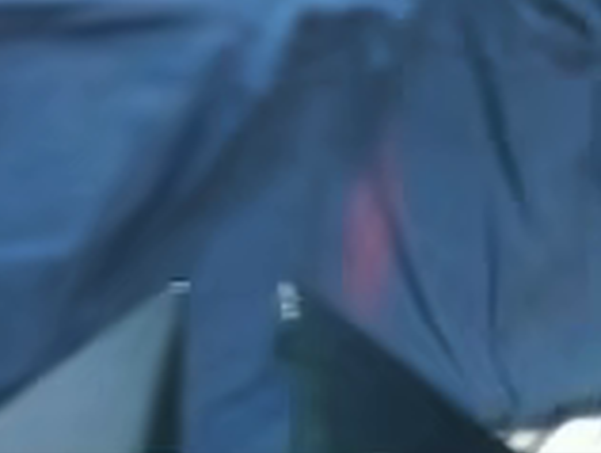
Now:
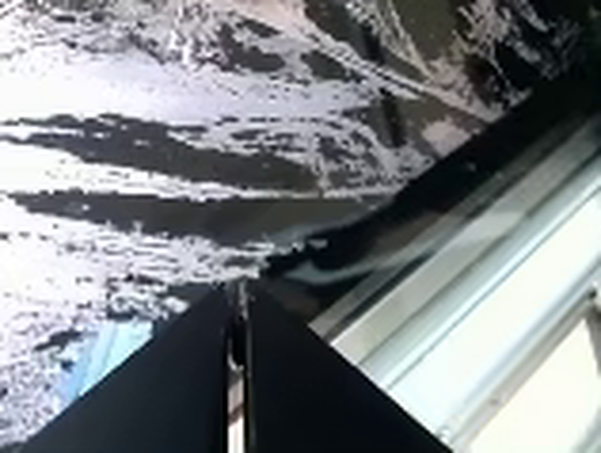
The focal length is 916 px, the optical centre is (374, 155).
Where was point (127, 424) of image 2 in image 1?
on the gripper
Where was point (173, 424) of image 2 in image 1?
on the gripper
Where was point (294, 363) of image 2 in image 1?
on the gripper
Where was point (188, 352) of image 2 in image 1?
on the gripper
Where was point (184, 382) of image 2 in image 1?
on the gripper
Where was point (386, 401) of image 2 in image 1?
on the gripper
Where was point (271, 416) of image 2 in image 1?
on the gripper
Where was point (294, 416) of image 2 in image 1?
on the gripper
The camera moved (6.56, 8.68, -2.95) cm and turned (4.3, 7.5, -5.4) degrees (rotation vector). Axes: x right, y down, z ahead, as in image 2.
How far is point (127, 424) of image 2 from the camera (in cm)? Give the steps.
Match in image 1: it moves with the camera, so can't triangulate
Estimated depth ≈ 10.5 cm
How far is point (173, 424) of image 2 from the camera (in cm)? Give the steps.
Match in image 1: it moves with the camera, so can't triangulate
Estimated depth ≈ 10.6 cm
